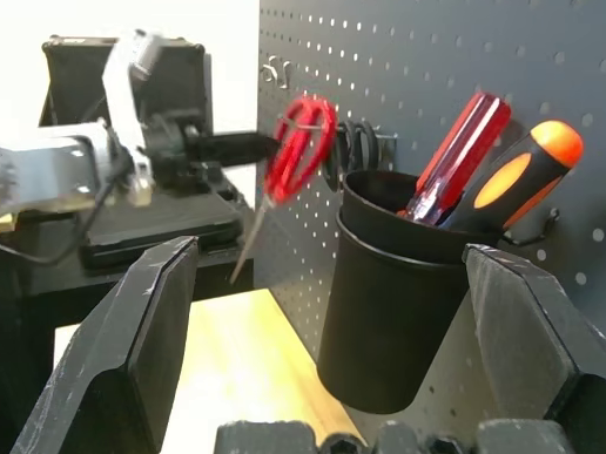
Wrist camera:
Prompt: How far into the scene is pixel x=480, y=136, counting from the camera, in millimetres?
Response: About 245 mm

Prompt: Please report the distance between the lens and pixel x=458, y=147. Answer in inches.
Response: About 9.8 in

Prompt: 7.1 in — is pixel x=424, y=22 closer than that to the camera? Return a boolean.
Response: False

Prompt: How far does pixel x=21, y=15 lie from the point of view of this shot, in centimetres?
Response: About 137.4 cm

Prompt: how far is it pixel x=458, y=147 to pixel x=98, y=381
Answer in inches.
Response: About 8.6 in

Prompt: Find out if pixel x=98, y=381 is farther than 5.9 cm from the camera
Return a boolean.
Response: True

